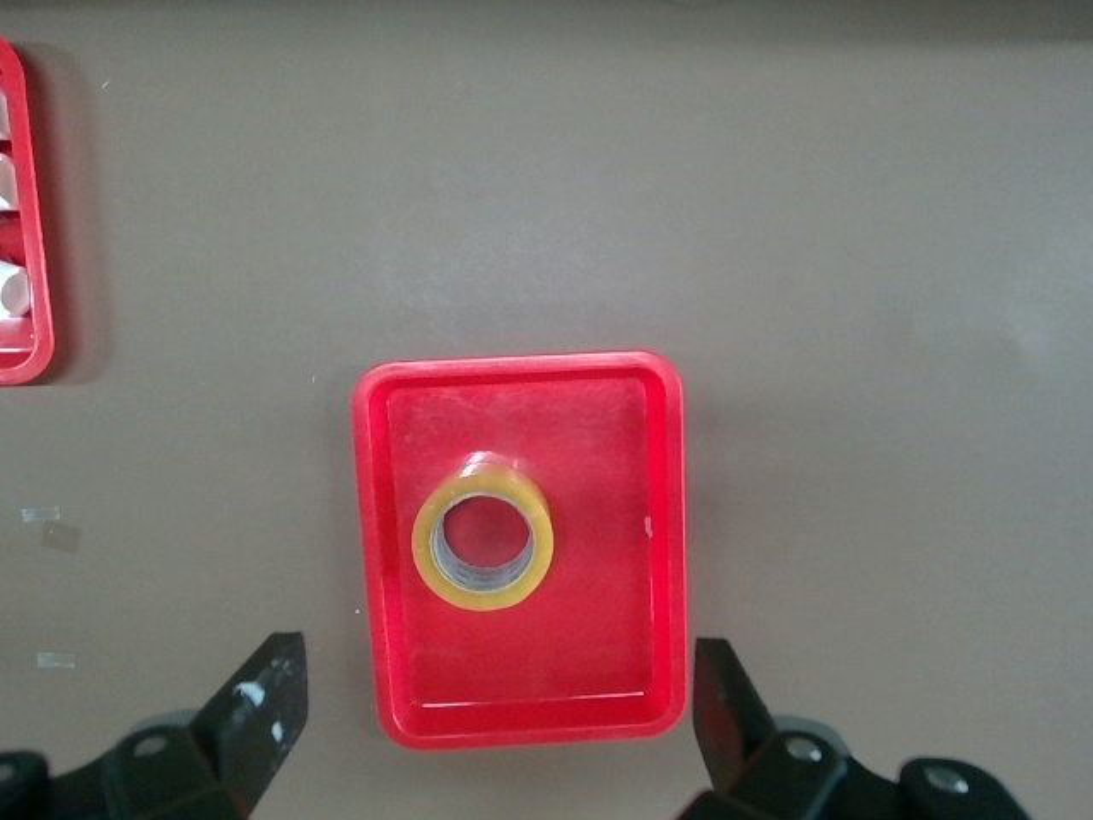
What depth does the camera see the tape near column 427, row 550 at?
51.6cm

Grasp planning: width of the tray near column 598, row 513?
27.0cm

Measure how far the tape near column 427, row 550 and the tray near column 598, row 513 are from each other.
15.0cm

